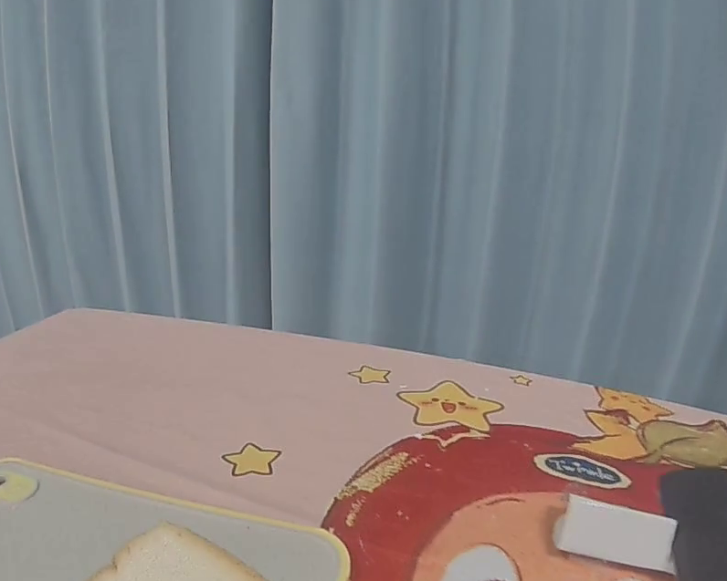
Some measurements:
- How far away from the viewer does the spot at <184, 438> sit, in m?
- It's about 0.299m away.
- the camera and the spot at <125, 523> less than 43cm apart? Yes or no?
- Yes
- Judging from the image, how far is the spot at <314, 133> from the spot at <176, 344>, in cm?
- The distance is about 60.9cm.
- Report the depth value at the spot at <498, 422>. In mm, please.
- Approximately 345mm.
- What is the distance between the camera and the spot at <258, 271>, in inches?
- The camera is 41.8in from the spot at <258, 271>.
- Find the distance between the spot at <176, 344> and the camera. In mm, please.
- The spot at <176, 344> sits about 462mm away.
